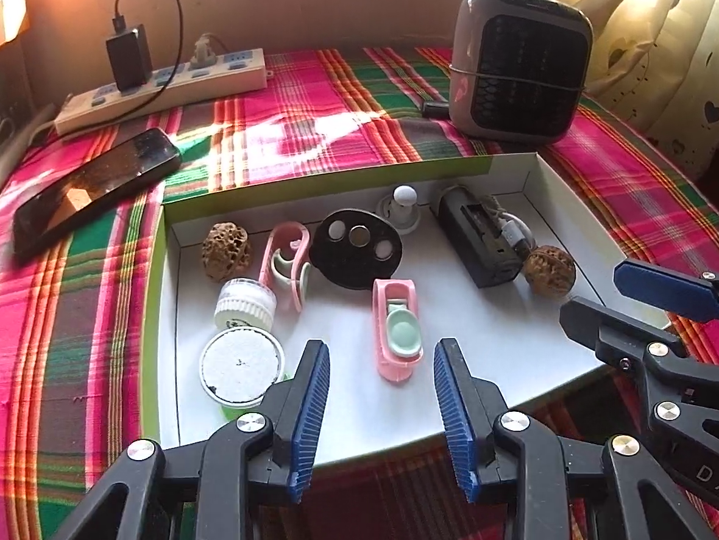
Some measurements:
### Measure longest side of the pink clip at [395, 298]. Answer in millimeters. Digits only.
47

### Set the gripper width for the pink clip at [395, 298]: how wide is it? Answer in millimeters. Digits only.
19

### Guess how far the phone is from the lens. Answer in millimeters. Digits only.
248

